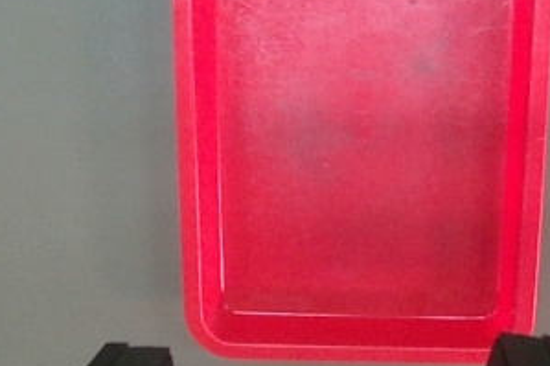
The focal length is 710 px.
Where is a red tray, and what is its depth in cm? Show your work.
Location: (365, 50)
Endpoints: (178, 132), (544, 137)
Span in the image = sqrt((544 - 178)**2 + (137 - 132)**2) = 366 px
True span ~ 26.3 cm
Depth = focal length * true span / span in the image = 710 * 26.3 / 366 = 51.0 cm
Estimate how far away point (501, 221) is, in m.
0.547
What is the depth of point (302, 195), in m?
0.547
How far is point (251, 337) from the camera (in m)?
0.545
